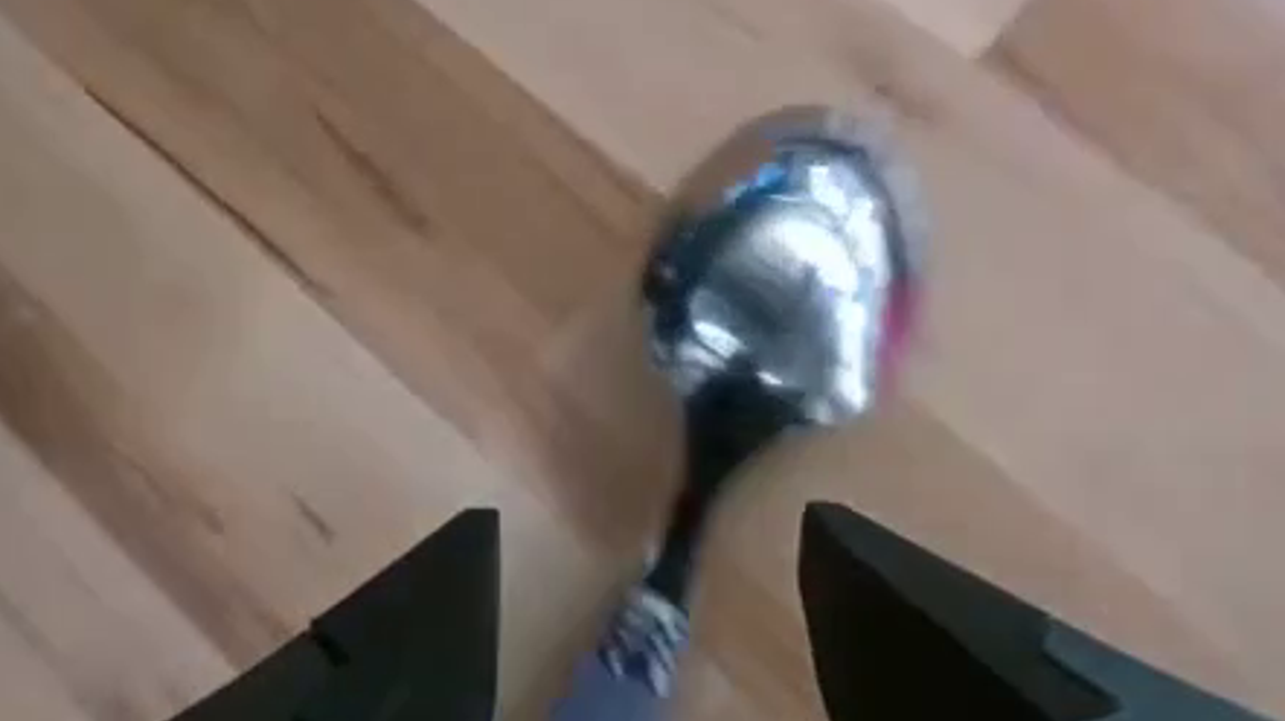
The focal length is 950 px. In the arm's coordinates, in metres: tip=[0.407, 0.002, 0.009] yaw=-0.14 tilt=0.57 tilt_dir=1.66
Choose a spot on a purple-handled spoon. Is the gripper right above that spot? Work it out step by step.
Purple-handled spoon: at (742, 414)
Going straight down, the gripper lands at: (665, 549)
Error right in the image ≈ 0.011 m
Error up in the image ≈ 0.018 m
Image right, in the arm's axes = (cos(yaw), sin(yaw)) = (cos(-0.14), sin(-0.14)) = (0.990, -0.140)
Image up, in the arm's axes = (-sin(yaw), cos(yaw)) = (0.140, 0.990)
Move = error right × image right + error up × image up = 0.011 × (0.990, -0.140) + 0.018 × (0.140, 0.990) = (0.013, 0.016) m
Goal = tip + move = (0.407, 0.002) + (0.013, 0.016) = (0.420, 0.018) m
Distance to move = √(0.013² + 0.016²) = 0.021 m
Lined up (within 0.02 m)? 0.021 ≥ 0.02, so no
